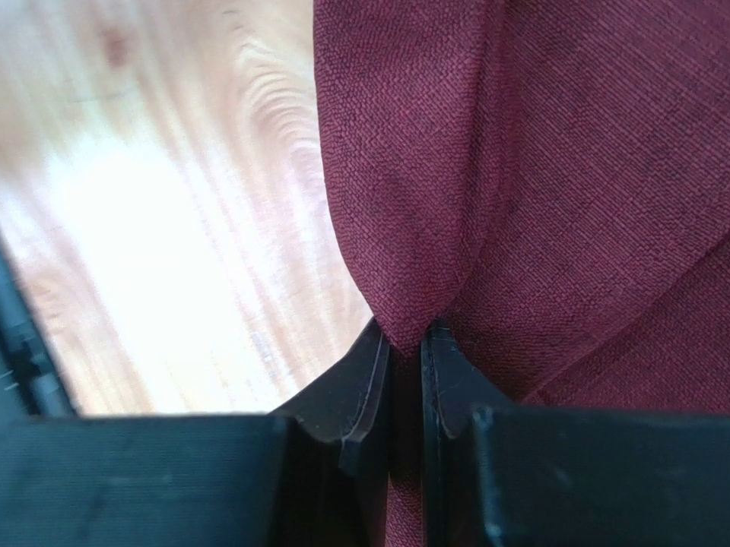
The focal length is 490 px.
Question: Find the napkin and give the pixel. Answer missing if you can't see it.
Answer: (667, 205)

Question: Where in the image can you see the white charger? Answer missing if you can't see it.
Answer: missing

